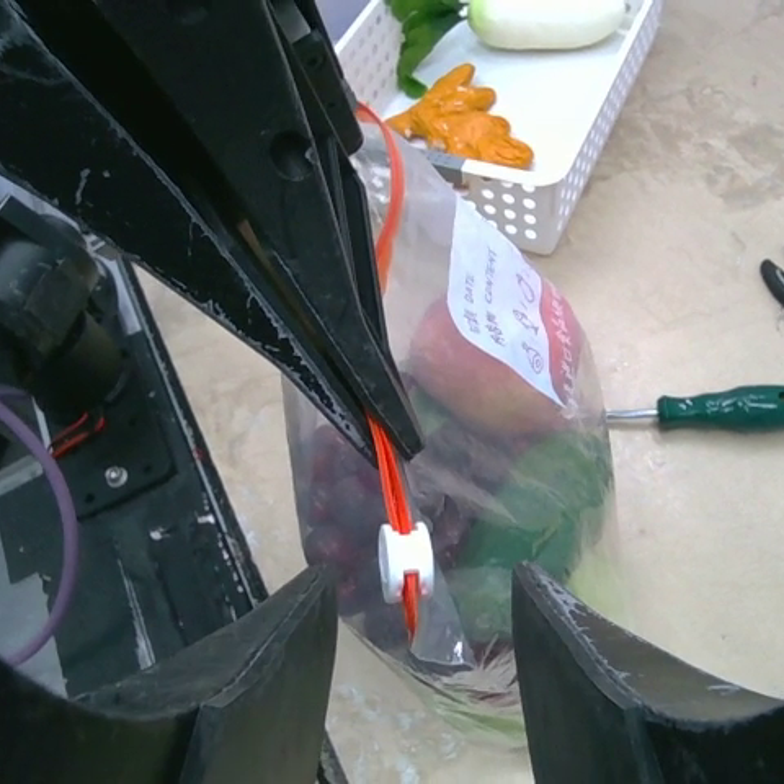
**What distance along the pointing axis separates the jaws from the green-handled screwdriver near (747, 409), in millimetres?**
213 millimetres.

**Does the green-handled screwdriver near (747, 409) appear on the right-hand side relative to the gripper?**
Yep.

